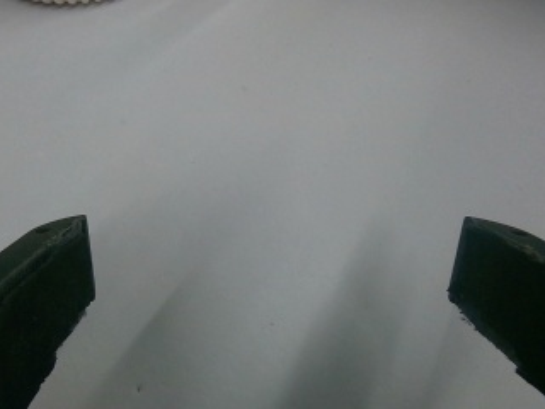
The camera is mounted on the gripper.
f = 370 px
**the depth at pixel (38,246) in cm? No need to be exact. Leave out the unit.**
7

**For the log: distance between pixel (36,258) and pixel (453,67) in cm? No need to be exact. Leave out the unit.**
22

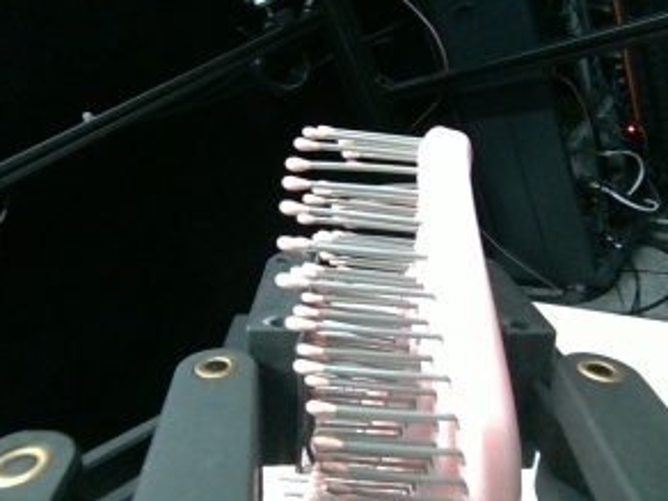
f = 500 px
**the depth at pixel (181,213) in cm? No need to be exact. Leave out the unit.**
107

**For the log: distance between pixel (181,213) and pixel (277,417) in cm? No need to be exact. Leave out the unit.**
105

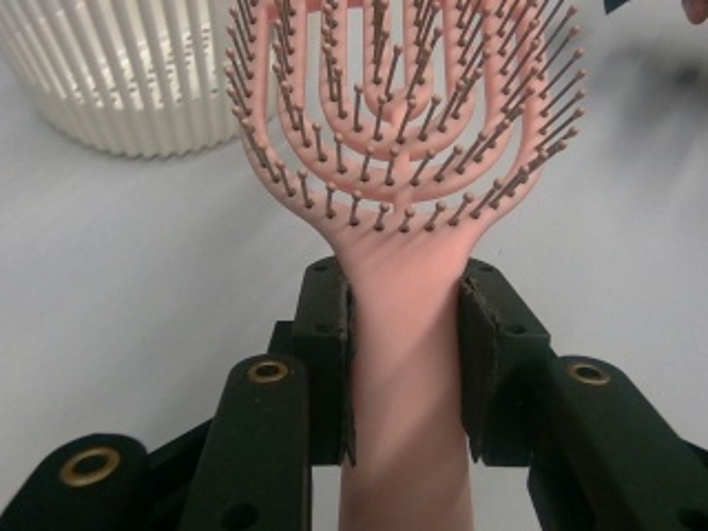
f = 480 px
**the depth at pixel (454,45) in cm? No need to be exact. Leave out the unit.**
9

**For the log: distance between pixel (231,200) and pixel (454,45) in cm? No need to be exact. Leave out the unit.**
15

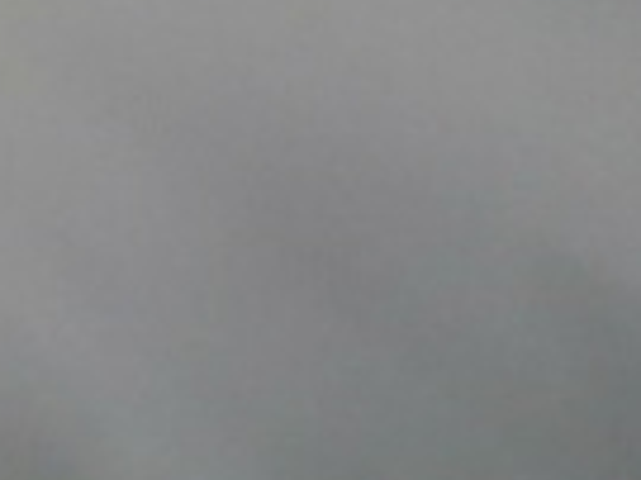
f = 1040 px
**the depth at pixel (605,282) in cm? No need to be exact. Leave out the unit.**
16

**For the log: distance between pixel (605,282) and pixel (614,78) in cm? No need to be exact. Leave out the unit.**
4

